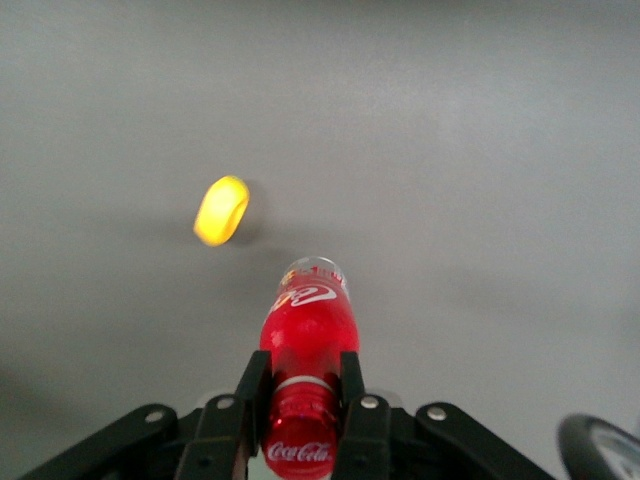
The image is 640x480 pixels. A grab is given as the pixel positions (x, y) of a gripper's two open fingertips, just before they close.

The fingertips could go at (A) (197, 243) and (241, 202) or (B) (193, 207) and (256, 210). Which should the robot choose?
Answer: B

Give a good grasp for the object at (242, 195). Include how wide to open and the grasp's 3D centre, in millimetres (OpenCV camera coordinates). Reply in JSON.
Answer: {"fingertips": [[200, 197], [249, 219]], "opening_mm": 62, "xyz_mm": [-116, -38, 452]}

